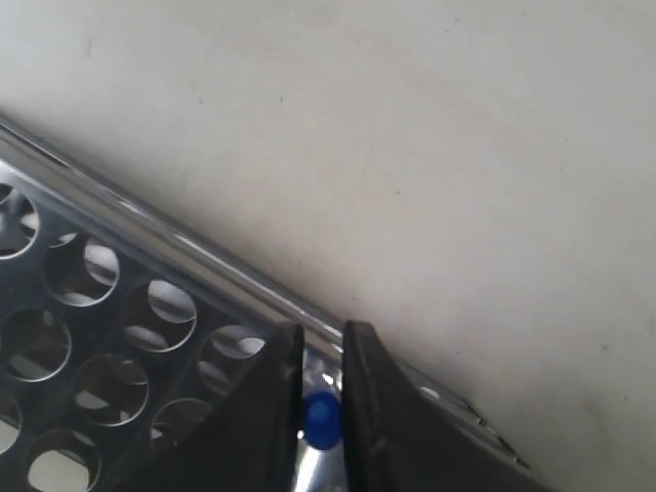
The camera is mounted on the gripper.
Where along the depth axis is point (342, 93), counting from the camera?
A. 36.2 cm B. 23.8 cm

B. 23.8 cm

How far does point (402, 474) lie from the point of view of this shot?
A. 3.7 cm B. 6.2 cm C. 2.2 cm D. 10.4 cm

B. 6.2 cm

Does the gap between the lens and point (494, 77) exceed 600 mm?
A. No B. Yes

A. No

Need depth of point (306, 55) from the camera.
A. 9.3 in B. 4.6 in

A. 9.3 in

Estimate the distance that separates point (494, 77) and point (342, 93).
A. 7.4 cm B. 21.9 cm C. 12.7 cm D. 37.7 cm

A. 7.4 cm

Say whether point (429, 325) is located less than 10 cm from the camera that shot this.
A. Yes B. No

B. No

